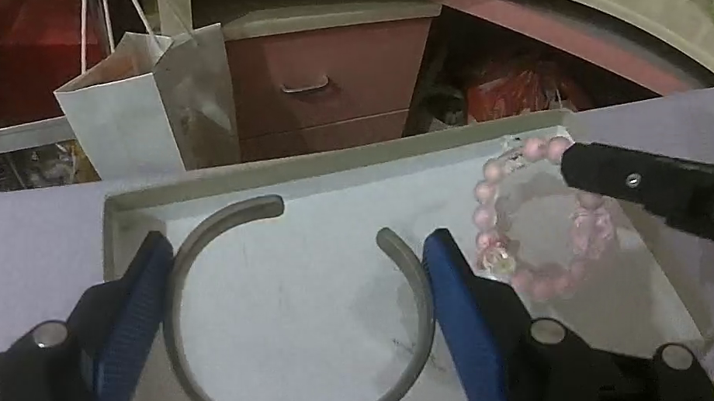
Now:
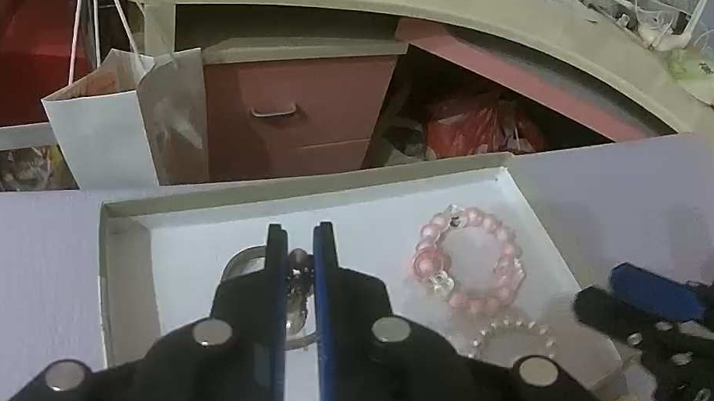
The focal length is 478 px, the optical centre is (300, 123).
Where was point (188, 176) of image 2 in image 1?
[217, 159]
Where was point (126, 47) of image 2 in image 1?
[140, 29]
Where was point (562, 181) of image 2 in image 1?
[621, 138]
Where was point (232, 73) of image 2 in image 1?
[257, 47]
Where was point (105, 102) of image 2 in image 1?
[121, 88]
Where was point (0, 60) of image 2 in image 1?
[9, 54]
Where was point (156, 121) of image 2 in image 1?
[179, 104]
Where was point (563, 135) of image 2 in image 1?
[607, 93]
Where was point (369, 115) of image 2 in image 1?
[405, 84]
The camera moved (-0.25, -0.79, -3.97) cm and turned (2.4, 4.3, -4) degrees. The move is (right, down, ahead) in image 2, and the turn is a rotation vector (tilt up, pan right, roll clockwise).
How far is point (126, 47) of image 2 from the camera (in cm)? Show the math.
Same point in image 1: (140, 29)
Lens distortion: too large to triangulate
Depth ≈ 55.8 cm
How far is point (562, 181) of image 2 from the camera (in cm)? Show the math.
Same point in image 1: (621, 138)
Lens distortion: too large to triangulate
Depth ≈ 37.2 cm
